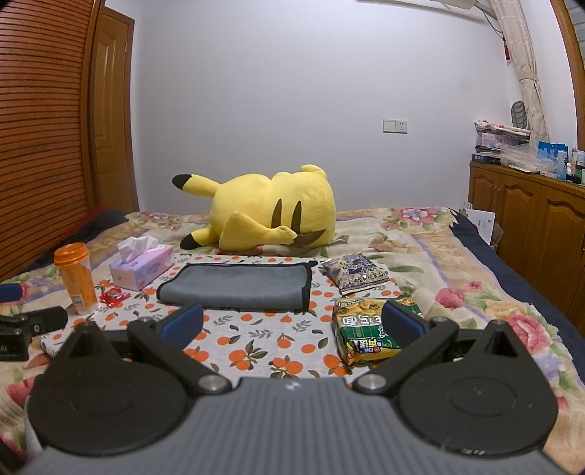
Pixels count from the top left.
Input: Camera-wise, the point at column 428, row 135 or the point at column 157, row 258, which is closer?
Output: The point at column 157, row 258
Input: Let me know whether the point at column 368, row 331 is farther from the camera than 70 centimetres.
Output: No
Input: If I drew a straight line from the point at column 392, row 371 to the point at column 502, row 197, how long would it be? No need to be exact. Write numbers in words.
Output: One hundred sixty-nine centimetres
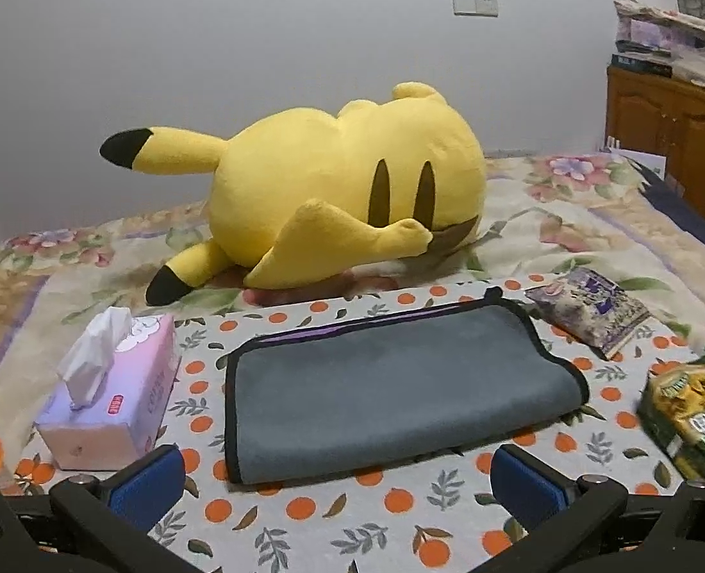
Input: Camera-wise, the point at column 666, row 389 or the point at column 7, row 241, which is closer?
Output: The point at column 666, row 389
Input: Let me know whether the point at column 352, row 75 is farther from the camera than 60 centimetres.
Output: Yes
Input: If I drew a straight line from the point at column 275, row 336 to the point at column 352, row 75, how long would it be? No need to be exact. Write numbers in words.
Output: One hundred thirty centimetres
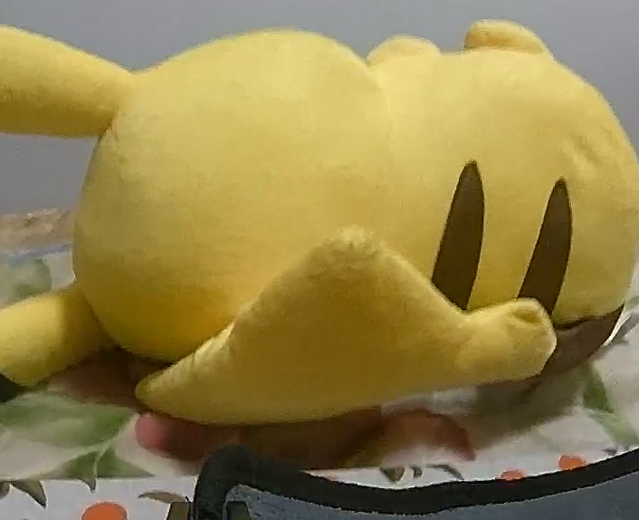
Input: Camera-wise, the point at column 119, row 322 or the point at column 243, row 392, which is closer?
Output: The point at column 243, row 392
Input: Let me know whether the point at column 529, row 266 is farther from the camera than 20 centimetres.
Output: Yes
Input: If I drew a straight line from the point at column 232, row 307 to the point at column 59, row 185, how long would it be? No need to be exact. Write numbers in words.
Output: One hundred seventeen centimetres
